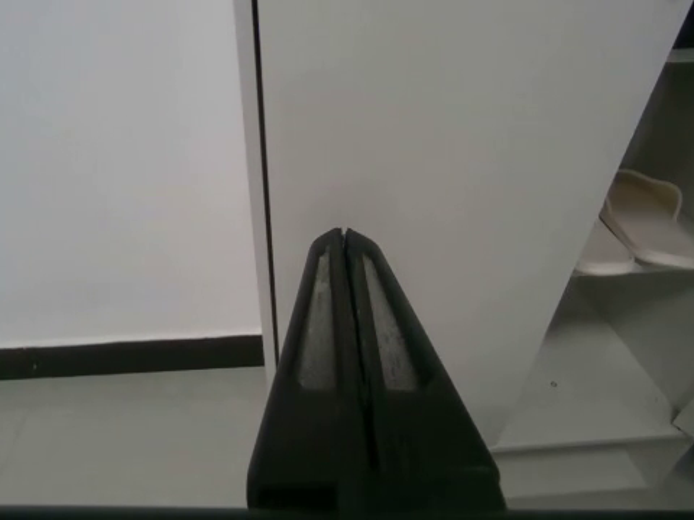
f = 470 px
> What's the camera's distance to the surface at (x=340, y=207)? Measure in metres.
0.290 m
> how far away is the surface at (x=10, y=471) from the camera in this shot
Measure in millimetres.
574 mm
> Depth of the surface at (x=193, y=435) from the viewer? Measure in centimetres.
63.0 cm
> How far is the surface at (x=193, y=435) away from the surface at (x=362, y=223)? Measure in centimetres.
47.6 cm
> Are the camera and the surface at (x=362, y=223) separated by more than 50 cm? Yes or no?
No
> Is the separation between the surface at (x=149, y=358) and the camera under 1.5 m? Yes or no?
Yes
